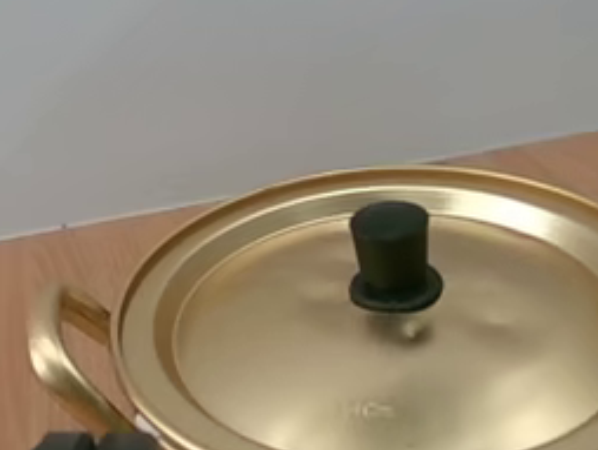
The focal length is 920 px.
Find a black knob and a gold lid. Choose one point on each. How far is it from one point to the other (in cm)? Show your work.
Black knob: pixel (394, 281), depth ≈ 26.3 cm
Gold lid: pixel (561, 345), depth ≈ 25.0 cm
Offset across the image ≈ 4.6 cm
Depth offset = 26.3 - 25.0 = 1.3 cm
Straight-line distance = √(offset across the image² + depth offset²) = √(4.6² + 1.3²) = 4.8 cm
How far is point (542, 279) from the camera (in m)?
0.28
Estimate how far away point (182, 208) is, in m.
0.51
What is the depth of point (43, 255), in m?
0.48
